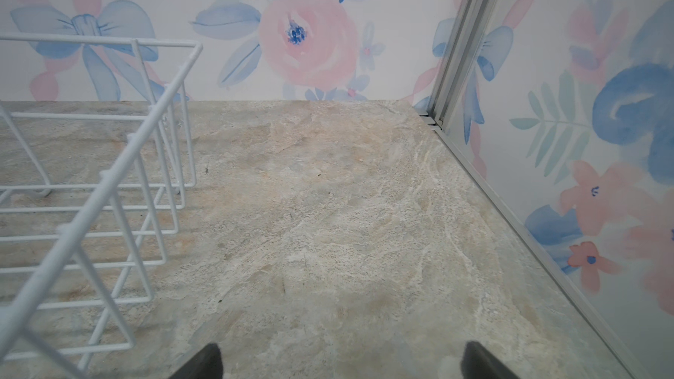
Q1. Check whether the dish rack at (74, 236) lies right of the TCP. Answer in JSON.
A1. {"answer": false}

